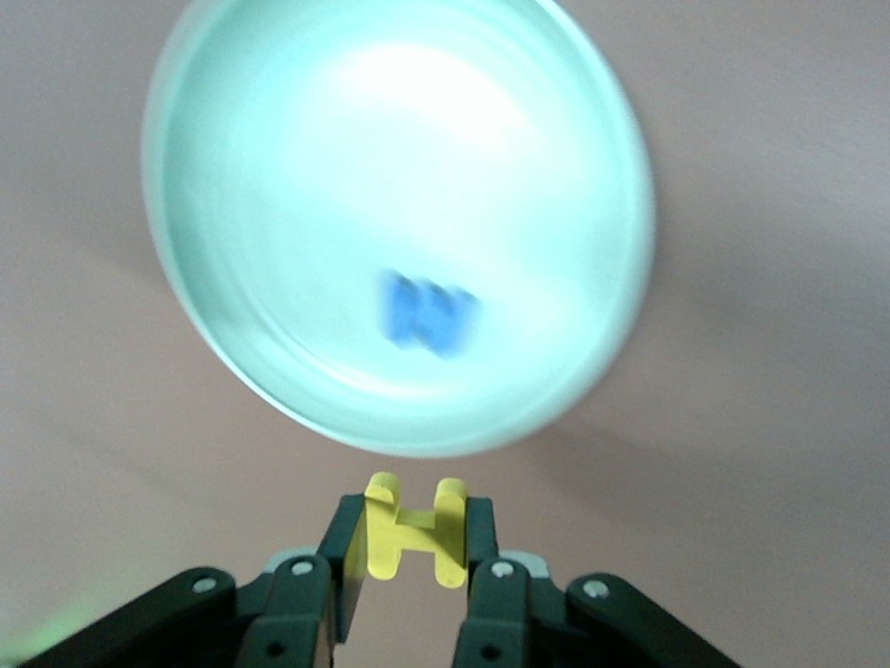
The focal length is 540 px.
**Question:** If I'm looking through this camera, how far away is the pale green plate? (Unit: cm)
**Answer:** 25.8

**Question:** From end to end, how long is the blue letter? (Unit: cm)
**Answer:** 4.0

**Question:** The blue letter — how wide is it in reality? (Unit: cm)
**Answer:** 2.9

